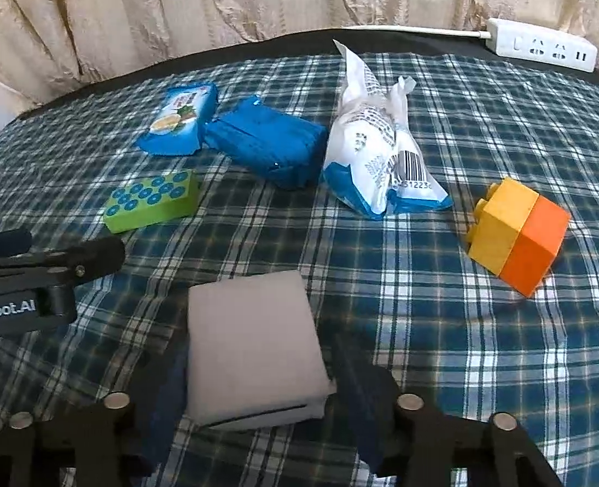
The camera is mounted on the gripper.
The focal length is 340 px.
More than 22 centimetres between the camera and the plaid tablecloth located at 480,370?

No

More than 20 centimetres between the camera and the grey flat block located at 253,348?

No

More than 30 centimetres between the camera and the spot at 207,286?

No

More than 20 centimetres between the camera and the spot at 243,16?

Yes

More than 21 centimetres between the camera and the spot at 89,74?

Yes

